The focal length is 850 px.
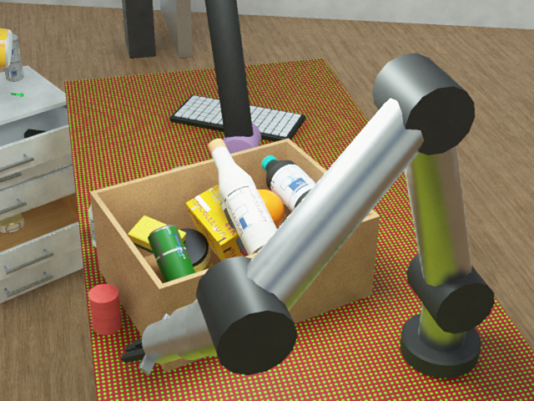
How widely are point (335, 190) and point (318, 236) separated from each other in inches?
2.45

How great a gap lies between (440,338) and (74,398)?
3.840ft

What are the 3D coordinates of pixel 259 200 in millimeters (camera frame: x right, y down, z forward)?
(-13, 1, 1405)

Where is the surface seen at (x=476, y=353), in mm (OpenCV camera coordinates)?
(333, 243, 1355)

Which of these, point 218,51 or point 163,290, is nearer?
point 163,290

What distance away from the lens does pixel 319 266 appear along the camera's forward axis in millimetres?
1037

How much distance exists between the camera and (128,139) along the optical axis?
6.496 feet

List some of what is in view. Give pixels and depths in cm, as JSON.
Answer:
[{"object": "keyboard", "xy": [261, 116], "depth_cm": 204.6}]

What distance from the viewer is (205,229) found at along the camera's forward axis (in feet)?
4.836

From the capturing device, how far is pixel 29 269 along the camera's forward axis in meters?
2.478

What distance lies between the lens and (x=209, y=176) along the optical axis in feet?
5.190

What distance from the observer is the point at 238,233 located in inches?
56.51

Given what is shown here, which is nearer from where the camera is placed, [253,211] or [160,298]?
[160,298]

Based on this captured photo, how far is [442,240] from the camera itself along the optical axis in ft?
4.008

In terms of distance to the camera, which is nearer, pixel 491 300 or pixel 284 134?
pixel 491 300

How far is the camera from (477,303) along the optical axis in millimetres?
1289

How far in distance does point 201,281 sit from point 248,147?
655mm

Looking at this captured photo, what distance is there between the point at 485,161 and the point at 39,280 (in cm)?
168.5
